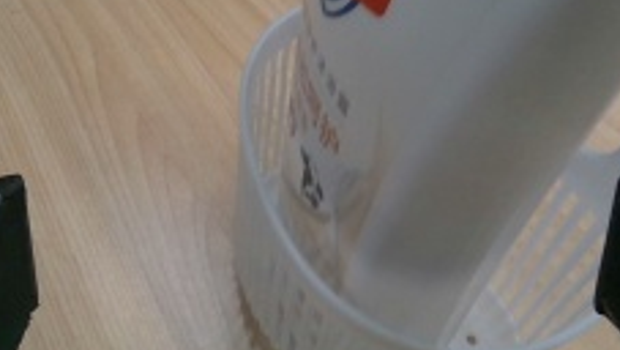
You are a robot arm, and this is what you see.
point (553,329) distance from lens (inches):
7.8
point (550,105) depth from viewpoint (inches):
4.0
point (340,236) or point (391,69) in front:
point (391,69)
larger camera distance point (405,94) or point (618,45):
point (405,94)
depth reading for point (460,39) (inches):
3.9
